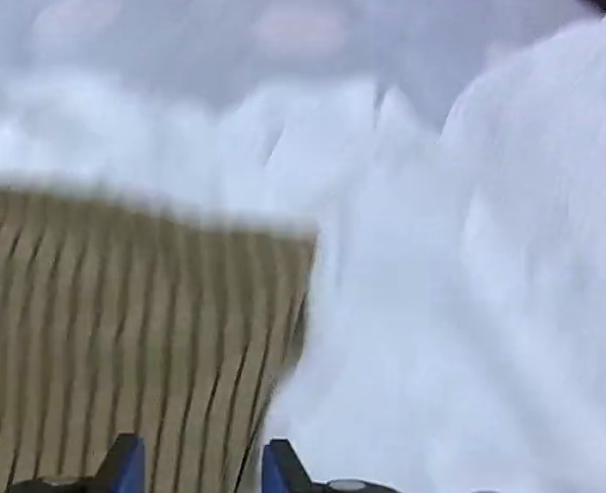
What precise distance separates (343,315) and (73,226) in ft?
0.43

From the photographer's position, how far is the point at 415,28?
0.48 m

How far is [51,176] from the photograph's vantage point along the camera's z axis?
328mm

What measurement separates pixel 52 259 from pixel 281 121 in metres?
0.15

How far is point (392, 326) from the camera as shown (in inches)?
10.61

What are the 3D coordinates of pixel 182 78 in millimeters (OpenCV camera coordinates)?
(-79, -115, 424)

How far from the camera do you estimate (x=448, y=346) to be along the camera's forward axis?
0.857 feet

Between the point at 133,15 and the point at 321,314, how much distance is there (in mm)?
303

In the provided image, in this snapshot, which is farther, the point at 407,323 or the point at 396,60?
the point at 396,60

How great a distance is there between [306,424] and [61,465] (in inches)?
4.01

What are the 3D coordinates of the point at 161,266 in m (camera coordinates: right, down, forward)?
(-0.063, 0.009, 0.286)

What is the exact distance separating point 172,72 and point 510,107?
0.767 ft

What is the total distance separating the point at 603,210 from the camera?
1.277ft

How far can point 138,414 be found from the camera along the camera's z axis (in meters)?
0.25

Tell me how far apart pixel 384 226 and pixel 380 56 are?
0.21 meters

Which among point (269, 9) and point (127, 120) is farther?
point (269, 9)

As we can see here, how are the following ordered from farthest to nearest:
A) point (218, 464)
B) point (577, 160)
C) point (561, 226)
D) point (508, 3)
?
point (508, 3)
point (577, 160)
point (561, 226)
point (218, 464)

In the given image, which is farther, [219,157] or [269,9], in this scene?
[269,9]

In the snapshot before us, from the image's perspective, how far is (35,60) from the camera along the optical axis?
1.388 ft

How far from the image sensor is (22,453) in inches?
9.48

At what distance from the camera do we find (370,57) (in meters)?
0.45

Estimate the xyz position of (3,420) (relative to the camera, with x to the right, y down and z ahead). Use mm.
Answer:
(-126, 73, 246)

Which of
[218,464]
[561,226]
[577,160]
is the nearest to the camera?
[218,464]
